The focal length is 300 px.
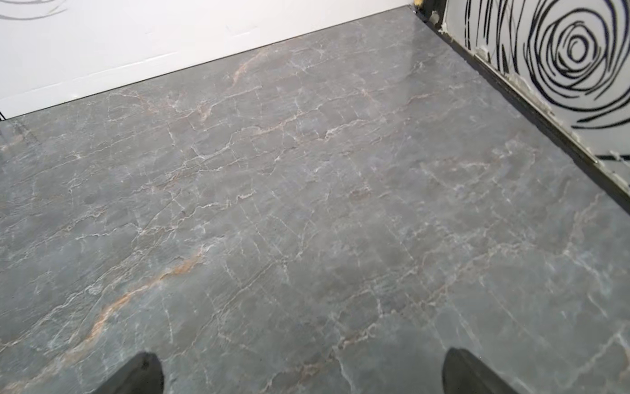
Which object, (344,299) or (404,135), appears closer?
(344,299)

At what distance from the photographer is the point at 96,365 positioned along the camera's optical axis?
179 mm

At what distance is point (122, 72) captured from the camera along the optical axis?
404 mm

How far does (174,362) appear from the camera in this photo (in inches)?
6.88

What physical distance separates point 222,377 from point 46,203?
9.42 inches

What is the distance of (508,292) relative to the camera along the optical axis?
0.176 meters

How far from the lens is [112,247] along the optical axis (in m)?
0.229

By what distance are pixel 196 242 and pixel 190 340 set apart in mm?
65

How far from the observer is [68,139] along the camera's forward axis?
1.062 feet

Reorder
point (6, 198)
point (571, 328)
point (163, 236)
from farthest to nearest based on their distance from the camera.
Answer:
point (6, 198) > point (163, 236) > point (571, 328)

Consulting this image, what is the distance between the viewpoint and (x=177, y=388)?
0.547ft

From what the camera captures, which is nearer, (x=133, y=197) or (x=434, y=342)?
(x=434, y=342)

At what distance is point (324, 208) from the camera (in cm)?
22.5

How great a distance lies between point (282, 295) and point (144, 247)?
117mm

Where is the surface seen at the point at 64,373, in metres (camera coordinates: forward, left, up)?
(0.178, 0.154, -0.101)

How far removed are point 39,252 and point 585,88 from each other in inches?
18.57

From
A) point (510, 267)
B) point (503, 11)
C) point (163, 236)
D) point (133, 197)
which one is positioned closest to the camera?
point (510, 267)

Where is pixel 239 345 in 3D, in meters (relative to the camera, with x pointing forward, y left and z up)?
(0.176, 0.045, -0.081)

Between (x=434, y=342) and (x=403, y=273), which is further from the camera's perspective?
(x=403, y=273)

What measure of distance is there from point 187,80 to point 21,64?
0.227 metres

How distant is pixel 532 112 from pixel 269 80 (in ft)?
0.913

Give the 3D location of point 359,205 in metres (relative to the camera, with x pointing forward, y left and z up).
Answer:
(0.223, -0.032, -0.006)

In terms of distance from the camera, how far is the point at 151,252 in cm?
22.2
